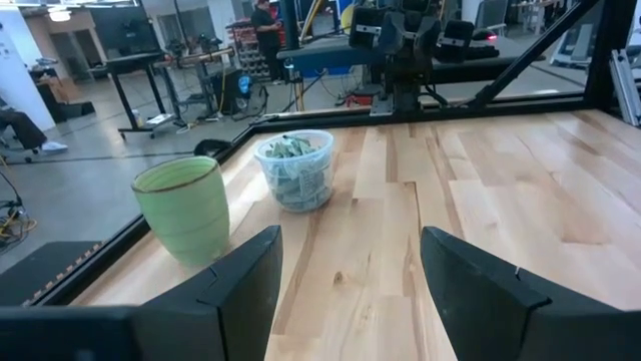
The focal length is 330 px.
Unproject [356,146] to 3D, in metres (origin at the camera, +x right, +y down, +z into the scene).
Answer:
(0.046, -0.052, 0.461)

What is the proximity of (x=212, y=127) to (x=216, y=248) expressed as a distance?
3.022 metres

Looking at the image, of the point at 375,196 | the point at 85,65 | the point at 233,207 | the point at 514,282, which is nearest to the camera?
the point at 514,282

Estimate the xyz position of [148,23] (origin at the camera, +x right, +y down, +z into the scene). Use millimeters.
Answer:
(-1765, -1619, 3245)

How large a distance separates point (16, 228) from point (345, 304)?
104.75 inches

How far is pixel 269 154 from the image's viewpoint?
0.378 m

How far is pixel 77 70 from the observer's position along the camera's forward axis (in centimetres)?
387.7

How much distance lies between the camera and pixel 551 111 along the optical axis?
18.98 inches

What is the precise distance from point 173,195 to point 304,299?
142 mm

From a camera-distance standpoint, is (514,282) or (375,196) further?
(375,196)

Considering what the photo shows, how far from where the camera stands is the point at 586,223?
0.275 meters

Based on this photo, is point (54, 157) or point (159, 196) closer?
point (159, 196)

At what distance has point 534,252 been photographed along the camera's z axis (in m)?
0.257

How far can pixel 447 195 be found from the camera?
33.8cm

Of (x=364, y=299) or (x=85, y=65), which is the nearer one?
(x=364, y=299)

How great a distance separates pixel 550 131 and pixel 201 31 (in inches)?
151.05

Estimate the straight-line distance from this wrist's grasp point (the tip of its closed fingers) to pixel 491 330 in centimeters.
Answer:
5.0

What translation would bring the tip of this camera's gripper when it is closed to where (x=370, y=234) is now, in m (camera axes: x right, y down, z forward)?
(0.034, 0.028, 0.195)

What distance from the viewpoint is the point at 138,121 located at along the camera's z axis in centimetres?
349.5

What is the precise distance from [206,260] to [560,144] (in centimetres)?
42.1

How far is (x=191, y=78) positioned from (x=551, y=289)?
420.5 cm

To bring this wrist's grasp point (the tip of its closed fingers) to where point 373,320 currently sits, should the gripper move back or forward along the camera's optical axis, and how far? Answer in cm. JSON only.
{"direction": "forward", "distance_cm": 12.0}

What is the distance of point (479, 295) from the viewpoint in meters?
0.073

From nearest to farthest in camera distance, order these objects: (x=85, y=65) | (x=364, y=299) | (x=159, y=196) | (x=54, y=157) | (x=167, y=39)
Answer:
(x=364, y=299), (x=159, y=196), (x=54, y=157), (x=167, y=39), (x=85, y=65)

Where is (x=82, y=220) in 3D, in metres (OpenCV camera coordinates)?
(-1.497, 0.225, 1.996)

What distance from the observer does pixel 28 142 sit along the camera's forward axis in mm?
3210

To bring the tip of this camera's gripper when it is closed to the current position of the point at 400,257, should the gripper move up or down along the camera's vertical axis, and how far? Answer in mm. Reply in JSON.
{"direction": "down", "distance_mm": 43}
